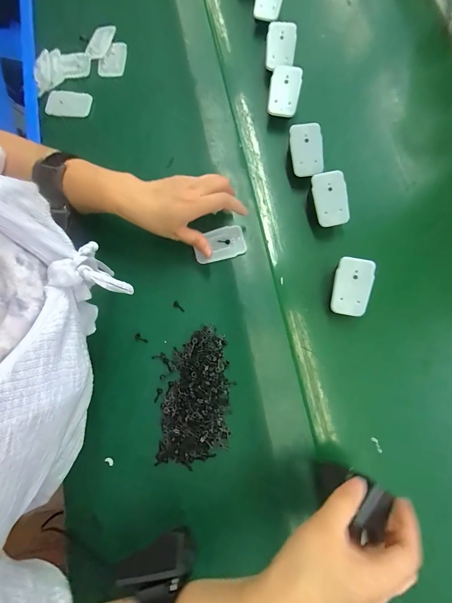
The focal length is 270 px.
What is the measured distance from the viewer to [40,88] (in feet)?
1.34

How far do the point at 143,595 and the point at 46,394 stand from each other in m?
0.19

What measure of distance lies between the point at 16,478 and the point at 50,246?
0.17 meters

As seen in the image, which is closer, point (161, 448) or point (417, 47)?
point (161, 448)

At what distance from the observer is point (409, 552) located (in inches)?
8.36

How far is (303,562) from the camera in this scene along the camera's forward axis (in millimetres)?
205

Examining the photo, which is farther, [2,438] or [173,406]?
[173,406]

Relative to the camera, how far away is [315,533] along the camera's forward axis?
0.22m

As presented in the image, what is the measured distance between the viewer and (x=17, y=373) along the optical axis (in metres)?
0.18

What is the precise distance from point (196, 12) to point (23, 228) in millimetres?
538

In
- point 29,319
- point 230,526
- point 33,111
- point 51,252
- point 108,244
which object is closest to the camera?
point 29,319

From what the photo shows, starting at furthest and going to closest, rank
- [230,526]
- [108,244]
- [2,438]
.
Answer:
[108,244] > [230,526] > [2,438]

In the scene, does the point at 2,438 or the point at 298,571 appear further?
the point at 298,571

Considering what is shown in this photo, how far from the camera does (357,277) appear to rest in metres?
0.33

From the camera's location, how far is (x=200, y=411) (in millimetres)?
318

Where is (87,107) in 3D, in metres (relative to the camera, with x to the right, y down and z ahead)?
(-0.208, -0.292, 0.406)

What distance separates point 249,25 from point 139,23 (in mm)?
292

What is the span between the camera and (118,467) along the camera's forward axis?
31.9 cm

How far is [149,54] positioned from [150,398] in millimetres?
736

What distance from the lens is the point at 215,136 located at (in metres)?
0.41

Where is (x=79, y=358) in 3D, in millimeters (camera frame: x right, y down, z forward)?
(-128, 49, 235)

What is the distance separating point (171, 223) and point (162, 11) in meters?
0.53

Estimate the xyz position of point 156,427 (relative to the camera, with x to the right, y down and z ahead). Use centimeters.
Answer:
(-8.4, 15.2, 32.5)
